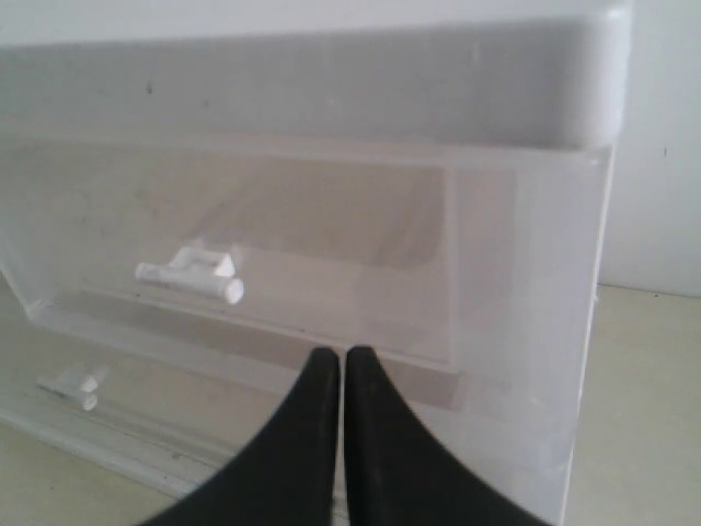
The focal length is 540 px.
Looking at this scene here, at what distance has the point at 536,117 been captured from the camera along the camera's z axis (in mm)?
75

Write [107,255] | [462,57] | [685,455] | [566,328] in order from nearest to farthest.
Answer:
[462,57], [566,328], [107,255], [685,455]

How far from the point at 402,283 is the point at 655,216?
0.281 meters

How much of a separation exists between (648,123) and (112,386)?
11.77 inches

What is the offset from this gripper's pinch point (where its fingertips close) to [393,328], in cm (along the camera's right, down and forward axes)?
(1.1, -1.1, 0.9)

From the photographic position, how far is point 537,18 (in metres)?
0.068

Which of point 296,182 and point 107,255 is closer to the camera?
point 296,182

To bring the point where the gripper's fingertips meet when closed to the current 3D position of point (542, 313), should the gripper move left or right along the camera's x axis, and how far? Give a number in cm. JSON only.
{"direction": "right", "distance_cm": 3.8}

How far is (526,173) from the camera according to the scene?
0.284ft

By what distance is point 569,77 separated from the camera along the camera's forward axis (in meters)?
0.070

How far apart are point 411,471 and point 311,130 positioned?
0.179ft

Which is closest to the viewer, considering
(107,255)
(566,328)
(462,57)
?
(462,57)

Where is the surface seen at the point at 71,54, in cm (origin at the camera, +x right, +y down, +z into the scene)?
(-5.2, -3.5, 10.3)

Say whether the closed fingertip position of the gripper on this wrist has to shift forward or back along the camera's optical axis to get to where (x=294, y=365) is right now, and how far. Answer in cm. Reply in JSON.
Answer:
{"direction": "forward", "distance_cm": 3.4}

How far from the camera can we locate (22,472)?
0.984 ft

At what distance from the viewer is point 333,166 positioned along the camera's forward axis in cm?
10.1

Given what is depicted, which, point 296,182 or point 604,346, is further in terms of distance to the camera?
point 604,346

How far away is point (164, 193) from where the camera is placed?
12.5 centimetres

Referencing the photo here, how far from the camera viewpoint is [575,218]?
0.089 m

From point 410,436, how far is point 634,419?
260 millimetres

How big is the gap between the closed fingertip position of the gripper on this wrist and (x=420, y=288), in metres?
0.027

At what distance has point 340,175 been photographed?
0.102m

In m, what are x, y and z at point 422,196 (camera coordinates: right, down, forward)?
(0.014, -0.008, 0.099)

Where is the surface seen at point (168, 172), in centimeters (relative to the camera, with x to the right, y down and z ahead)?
(-4.0, -1.5, 12.0)

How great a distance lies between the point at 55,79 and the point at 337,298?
0.075 metres

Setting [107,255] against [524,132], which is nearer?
[524,132]
